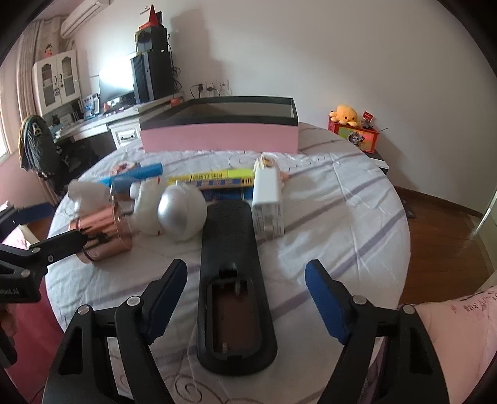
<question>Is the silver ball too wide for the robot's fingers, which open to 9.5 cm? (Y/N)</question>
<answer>N</answer>
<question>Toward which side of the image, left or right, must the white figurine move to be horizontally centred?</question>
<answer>right</answer>
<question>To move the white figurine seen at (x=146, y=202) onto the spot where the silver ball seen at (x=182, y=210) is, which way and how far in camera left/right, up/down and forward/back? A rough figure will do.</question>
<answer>right by 3 cm, then down by 1 cm, then back by 0 cm</answer>
